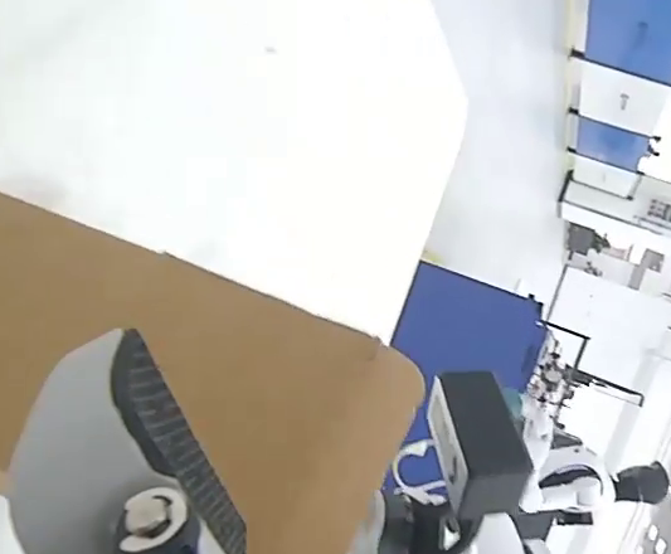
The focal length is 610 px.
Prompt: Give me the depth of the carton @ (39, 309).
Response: 20.6 cm

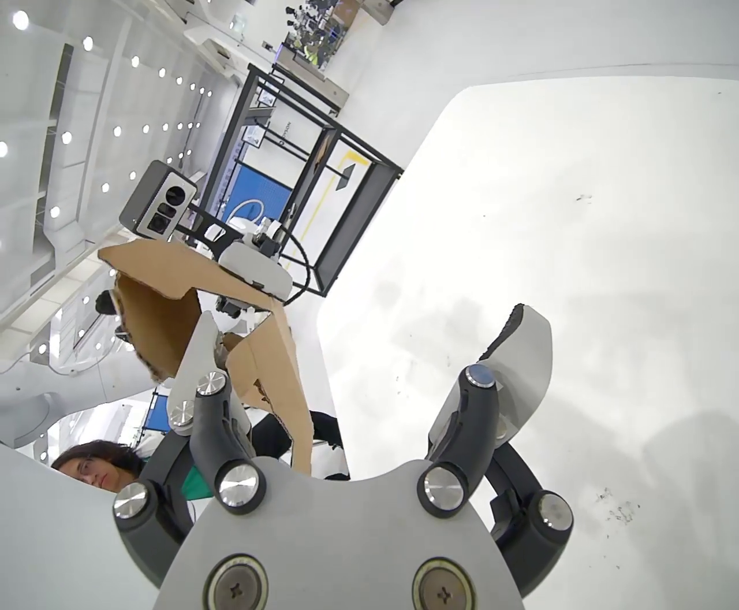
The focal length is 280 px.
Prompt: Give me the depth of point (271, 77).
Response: 105.5 cm

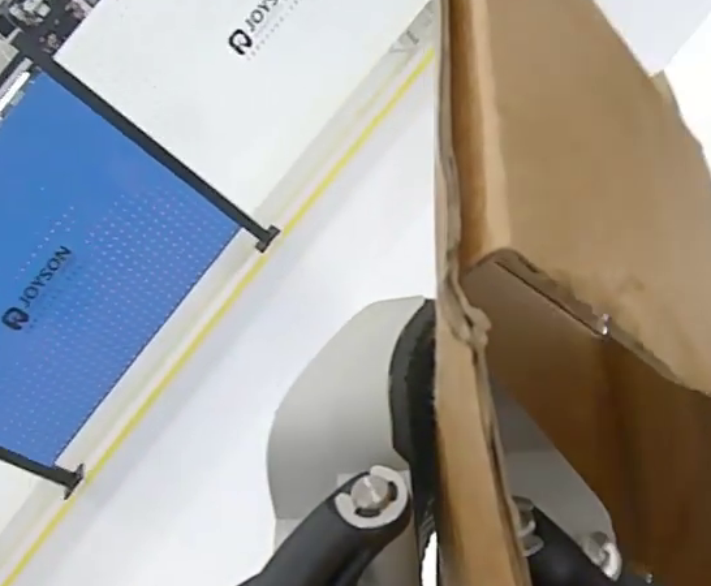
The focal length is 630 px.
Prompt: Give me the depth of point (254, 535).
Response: 166.6 cm

